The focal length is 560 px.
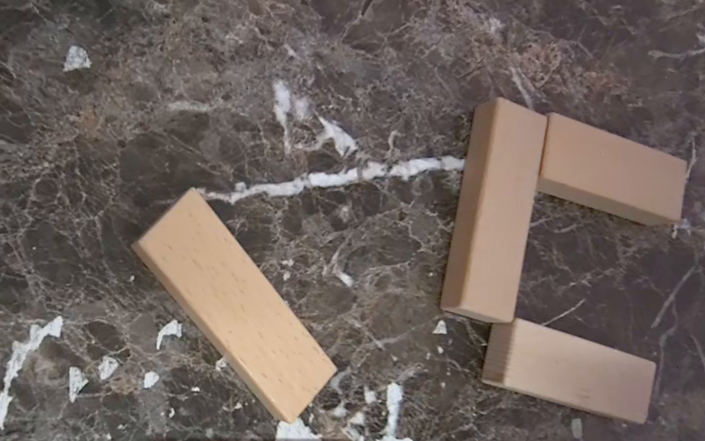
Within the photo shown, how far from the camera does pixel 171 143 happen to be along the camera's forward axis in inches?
8.51

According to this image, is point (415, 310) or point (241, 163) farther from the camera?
point (415, 310)

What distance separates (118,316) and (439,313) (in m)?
0.147

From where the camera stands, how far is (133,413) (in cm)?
19.3

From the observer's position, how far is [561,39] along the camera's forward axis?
334 mm

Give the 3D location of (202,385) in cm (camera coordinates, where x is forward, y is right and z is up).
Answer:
(21.1, -5.8, -6.0)

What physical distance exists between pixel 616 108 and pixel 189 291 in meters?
0.248

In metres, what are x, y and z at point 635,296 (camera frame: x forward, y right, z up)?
(0.346, 0.138, -0.041)

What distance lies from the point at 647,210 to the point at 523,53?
0.093 meters

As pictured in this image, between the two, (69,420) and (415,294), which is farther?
(415,294)

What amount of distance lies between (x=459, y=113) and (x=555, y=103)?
5.8 centimetres

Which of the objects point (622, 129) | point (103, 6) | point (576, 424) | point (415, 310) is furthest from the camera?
point (622, 129)

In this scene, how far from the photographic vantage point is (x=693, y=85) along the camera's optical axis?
0.383 meters

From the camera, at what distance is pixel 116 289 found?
19.6 centimetres

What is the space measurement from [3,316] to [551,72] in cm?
27.7

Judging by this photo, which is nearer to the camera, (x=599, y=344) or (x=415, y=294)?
(x=415, y=294)

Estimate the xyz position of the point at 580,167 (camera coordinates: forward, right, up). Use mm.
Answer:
(309, 97, 19)

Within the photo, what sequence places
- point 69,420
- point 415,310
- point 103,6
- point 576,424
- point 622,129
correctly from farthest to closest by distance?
point 622,129 → point 576,424 → point 415,310 → point 103,6 → point 69,420

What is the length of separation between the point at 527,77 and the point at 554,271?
88 millimetres

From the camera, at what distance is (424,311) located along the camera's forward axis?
27.2cm

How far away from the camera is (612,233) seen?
0.341 m

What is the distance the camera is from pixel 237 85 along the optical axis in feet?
0.771

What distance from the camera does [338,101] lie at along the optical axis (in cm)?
26.0
